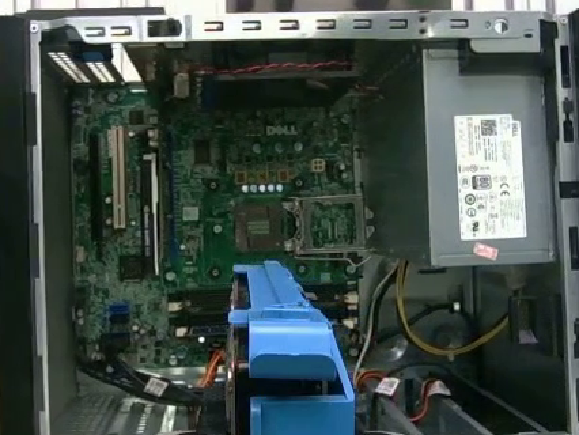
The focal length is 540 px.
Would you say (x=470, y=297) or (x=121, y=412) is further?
(x=470, y=297)

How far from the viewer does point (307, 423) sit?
115mm

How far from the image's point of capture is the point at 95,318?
446mm

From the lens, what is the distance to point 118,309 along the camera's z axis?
1.456 ft

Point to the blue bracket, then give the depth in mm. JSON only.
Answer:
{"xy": [291, 403], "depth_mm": 115}

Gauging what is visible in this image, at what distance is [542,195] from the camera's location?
1.152ft

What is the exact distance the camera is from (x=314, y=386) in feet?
0.394

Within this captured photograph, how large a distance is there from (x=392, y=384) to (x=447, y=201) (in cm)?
15.0

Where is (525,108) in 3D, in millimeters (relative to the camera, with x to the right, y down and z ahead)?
(148, -69, 350)

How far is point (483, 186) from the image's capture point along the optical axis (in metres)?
0.346

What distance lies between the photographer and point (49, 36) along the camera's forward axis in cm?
30.8

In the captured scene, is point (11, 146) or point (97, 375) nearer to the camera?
point (11, 146)

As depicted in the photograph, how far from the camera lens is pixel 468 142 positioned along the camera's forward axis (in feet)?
1.132

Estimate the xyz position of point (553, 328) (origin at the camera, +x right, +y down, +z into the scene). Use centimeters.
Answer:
(16.2, 6.8, 34.9)

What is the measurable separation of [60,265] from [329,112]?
0.847 ft

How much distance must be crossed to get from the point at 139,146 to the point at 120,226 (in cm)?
7.1

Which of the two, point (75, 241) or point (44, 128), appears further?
point (75, 241)

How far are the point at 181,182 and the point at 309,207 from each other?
0.112 m
